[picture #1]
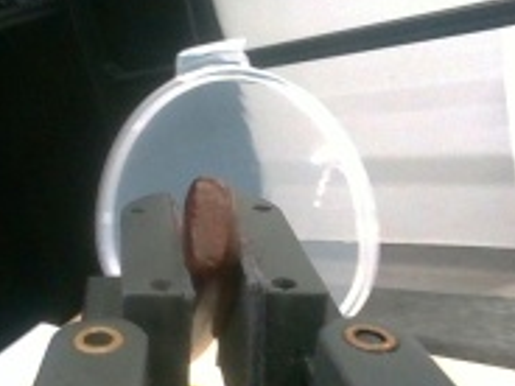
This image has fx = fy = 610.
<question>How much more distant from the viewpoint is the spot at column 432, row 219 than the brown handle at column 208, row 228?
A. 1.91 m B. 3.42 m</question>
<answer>A</answer>
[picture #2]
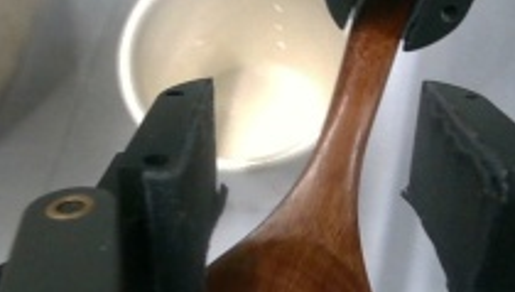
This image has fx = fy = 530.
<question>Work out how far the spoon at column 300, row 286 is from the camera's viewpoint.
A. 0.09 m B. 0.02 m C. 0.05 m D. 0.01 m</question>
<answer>A</answer>
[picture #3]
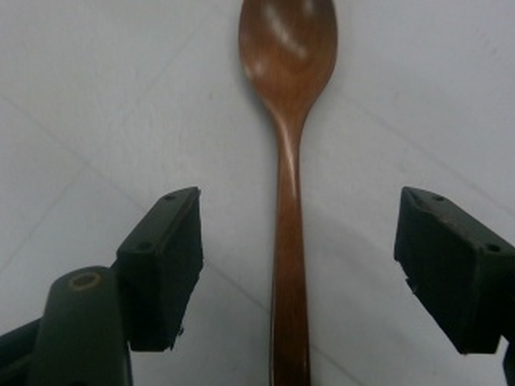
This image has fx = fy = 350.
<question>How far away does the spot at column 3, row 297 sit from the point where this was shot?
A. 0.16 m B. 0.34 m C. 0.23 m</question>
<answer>A</answer>
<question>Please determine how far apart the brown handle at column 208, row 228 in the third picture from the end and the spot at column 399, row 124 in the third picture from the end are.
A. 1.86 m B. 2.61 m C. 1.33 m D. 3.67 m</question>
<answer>A</answer>
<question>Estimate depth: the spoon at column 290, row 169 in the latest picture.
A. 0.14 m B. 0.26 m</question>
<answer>A</answer>
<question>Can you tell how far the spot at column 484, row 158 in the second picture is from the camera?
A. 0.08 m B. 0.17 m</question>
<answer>A</answer>
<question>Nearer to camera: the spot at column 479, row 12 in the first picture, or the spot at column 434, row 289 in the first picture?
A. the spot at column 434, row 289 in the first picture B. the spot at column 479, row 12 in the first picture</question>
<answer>B</answer>
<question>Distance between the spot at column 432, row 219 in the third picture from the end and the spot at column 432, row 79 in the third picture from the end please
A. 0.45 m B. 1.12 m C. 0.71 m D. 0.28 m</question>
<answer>A</answer>
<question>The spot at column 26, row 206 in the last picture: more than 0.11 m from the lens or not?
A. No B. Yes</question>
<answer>B</answer>
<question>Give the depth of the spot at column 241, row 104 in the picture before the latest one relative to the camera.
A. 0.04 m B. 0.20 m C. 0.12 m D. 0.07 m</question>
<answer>B</answer>
